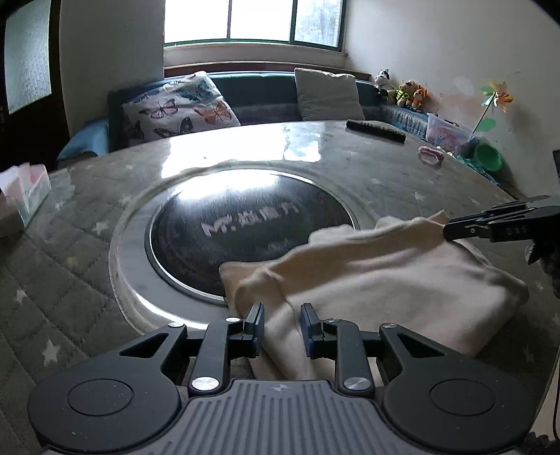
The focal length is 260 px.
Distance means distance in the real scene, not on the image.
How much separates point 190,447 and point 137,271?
0.712ft

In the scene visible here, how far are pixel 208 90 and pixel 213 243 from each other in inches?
60.11

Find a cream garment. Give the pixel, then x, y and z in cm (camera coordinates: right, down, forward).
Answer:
(378, 277), at (7.7, 2.5, 19.9)

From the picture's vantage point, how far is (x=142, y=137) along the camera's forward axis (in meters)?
1.210

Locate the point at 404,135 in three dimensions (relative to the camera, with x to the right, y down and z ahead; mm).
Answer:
(321, -290, 592)

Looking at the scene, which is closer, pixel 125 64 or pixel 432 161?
pixel 432 161

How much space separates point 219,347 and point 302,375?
3.17 inches

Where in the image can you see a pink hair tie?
(431, 156)

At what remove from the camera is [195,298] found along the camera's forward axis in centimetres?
20.5

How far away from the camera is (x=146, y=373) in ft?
0.191

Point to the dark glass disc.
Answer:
[245, 228]

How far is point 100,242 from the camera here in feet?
0.788

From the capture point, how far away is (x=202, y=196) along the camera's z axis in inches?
12.64

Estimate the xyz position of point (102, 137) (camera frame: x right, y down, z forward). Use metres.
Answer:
(-0.956, -0.580, 1.060)

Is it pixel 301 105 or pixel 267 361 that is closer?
pixel 267 361

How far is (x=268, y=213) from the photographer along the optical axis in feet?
0.986

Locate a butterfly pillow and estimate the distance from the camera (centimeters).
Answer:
(179, 109), 126.7 centimeters

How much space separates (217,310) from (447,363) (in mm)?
171

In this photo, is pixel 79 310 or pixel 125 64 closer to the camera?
pixel 79 310

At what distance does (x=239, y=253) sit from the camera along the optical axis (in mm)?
249

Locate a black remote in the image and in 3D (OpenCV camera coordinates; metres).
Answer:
(376,130), at (0.249, -0.305, 0.613)

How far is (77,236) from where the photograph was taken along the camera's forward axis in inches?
9.62
